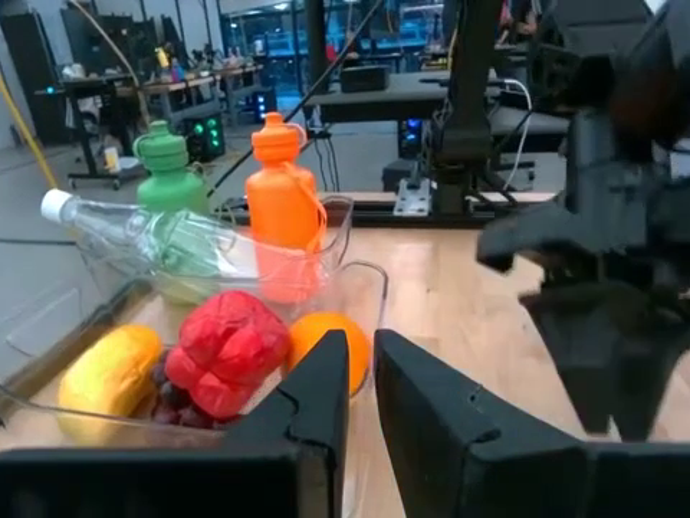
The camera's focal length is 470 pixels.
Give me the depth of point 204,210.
497mm.

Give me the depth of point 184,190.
479mm.

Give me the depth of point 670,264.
264mm.

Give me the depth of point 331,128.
1205mm.

